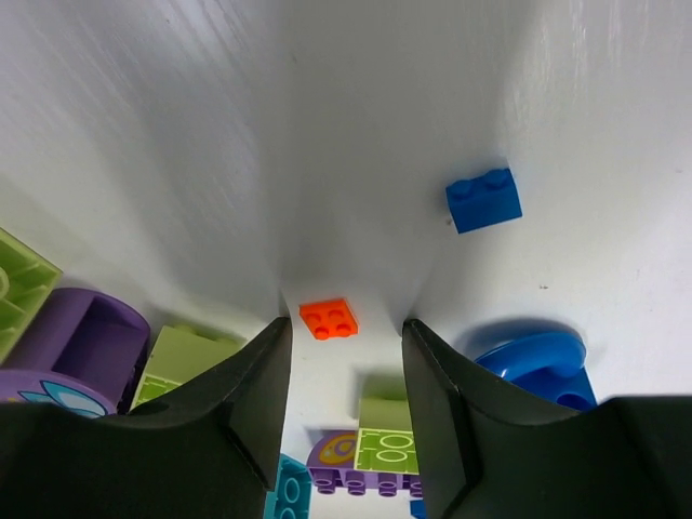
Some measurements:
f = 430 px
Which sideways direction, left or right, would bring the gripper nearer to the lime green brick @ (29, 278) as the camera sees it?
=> left
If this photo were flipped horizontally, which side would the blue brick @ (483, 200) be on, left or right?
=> left
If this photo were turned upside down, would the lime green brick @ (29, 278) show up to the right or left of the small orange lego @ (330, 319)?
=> right
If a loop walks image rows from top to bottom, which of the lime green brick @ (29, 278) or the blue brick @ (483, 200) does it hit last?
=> the lime green brick
